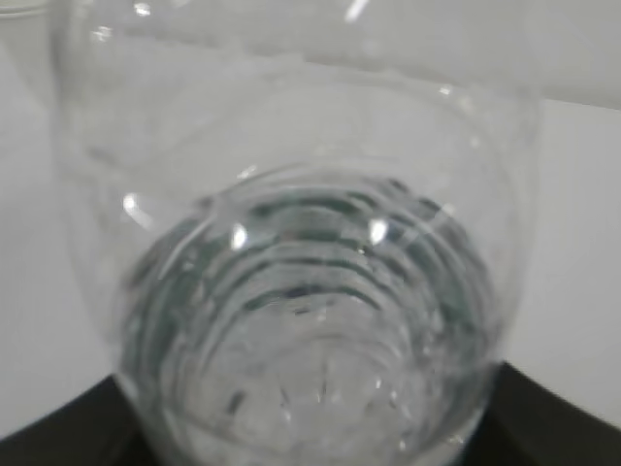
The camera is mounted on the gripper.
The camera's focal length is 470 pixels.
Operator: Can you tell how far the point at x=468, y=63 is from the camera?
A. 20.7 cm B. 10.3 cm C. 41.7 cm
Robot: C.
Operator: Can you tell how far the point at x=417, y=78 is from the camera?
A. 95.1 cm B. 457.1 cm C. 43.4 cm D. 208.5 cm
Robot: C.
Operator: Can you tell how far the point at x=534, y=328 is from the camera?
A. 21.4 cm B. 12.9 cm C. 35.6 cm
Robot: A.
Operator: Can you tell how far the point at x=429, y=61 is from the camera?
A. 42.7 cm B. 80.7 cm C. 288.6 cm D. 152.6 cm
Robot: A.
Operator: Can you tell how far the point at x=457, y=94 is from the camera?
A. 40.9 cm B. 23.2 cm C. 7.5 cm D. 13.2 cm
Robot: A.
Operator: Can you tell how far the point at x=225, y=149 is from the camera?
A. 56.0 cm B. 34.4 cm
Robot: B.
